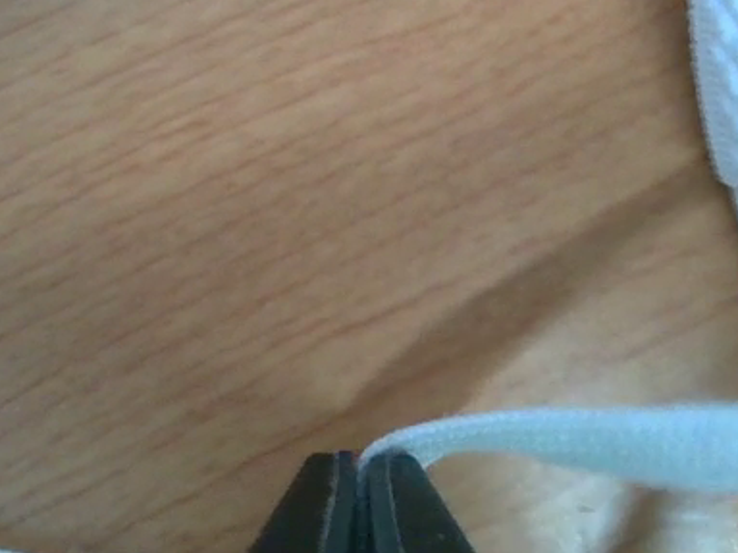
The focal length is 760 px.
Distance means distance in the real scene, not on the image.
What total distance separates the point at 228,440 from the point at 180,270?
0.075 feet

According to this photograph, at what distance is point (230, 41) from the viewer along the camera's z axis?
0.310 feet

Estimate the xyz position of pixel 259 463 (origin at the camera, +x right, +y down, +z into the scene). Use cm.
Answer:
(-1.4, 2.4, 9.9)

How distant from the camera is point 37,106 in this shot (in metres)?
0.09

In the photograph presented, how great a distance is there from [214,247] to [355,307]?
0.064ft

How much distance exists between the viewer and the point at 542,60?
9.7cm

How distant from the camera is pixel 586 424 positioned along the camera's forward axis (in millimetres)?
97

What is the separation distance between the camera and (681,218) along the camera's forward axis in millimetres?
99

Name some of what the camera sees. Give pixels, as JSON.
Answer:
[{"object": "white lace", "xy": [675, 444]}]

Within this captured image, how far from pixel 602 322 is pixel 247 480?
0.166 ft

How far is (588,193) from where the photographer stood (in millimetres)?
98

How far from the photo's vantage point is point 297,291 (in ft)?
0.32

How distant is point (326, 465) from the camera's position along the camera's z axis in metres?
0.09

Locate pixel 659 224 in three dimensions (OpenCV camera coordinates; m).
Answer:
(0.038, -0.007, 0.099)
